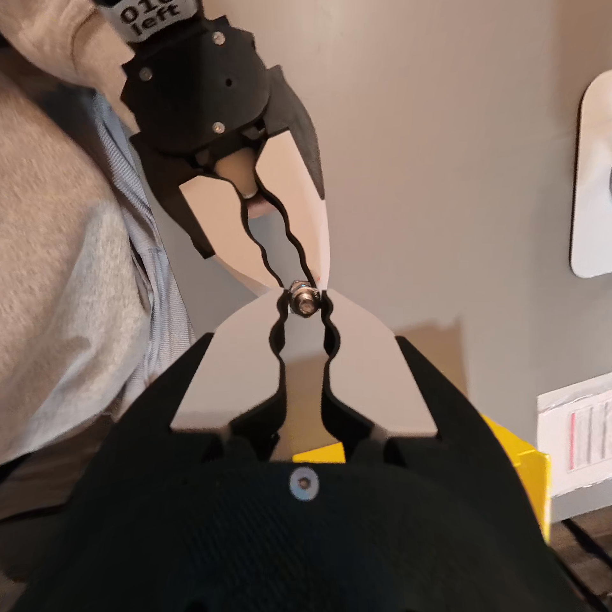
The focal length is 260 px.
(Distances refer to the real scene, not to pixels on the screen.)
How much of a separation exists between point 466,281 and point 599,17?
0.29 m

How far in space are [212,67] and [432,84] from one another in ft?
0.80

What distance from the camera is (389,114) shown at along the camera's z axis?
10.43 inches

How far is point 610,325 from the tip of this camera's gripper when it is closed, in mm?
487

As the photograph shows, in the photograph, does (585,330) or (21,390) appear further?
(585,330)

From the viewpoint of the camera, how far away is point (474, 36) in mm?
255

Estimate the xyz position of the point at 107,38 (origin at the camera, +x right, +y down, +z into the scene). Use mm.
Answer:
(-127, -171, 164)

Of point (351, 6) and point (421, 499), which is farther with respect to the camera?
point (351, 6)

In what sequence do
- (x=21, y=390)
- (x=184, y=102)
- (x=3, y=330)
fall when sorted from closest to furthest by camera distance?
(x=184, y=102), (x=3, y=330), (x=21, y=390)

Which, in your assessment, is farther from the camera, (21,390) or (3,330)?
(21,390)

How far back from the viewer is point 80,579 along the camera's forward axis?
0.127ft

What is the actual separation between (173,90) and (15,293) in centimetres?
18.5

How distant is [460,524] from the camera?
0.04 metres

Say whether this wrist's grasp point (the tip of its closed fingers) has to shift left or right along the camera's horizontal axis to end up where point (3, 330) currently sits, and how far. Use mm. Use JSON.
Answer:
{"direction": "left", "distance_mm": 204}

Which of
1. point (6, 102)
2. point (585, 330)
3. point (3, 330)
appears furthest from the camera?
point (585, 330)

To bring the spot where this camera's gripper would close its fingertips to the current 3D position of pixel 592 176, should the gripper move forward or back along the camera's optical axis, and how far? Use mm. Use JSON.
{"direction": "forward", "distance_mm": 157}

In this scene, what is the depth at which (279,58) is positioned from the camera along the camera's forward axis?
0.793ft

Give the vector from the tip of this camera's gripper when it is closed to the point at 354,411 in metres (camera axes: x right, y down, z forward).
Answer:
(0.013, 0.035, -0.077)

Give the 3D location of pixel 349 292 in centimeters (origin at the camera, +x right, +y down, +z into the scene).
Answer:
(5.3, -1.6, 30.9)

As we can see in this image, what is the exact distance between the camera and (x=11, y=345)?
175 mm

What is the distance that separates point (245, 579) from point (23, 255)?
280 millimetres

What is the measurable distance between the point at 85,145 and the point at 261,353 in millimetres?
376

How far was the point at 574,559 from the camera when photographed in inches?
68.06

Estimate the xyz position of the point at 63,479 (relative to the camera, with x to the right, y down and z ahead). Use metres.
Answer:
(-0.414, 0.295, 0.438)

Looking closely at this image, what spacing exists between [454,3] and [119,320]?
1.513 feet

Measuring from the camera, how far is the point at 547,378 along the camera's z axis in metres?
0.38

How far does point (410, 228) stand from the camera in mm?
298
